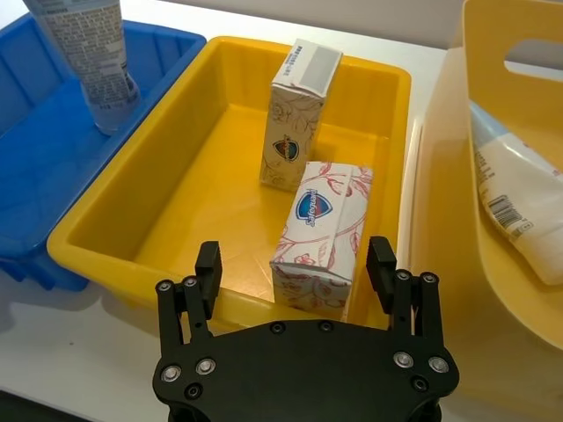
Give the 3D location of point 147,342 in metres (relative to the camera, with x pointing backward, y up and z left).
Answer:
(-0.219, -0.085, 0.087)

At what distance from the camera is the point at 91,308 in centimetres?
23.0

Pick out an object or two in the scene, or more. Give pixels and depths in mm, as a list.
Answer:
- small carton (321, 234): 144 mm

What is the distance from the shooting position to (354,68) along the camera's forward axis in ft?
0.949

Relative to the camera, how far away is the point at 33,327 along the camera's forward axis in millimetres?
221

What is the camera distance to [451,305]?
0.155m

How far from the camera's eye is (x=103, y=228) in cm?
20.4

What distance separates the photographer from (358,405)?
95 millimetres

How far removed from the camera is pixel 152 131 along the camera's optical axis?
234 mm

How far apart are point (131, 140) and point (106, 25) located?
85 millimetres

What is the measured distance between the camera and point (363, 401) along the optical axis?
96 mm

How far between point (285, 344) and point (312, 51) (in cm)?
19.7

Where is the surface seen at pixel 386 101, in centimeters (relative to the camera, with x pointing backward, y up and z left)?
(-30.3, 9.5, -9.1)

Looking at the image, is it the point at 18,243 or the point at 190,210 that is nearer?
the point at 18,243

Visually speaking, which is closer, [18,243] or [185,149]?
[18,243]

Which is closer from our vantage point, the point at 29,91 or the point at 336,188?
the point at 336,188

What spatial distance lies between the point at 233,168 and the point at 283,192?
2.00 inches

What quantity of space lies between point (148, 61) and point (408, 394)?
1.133 feet
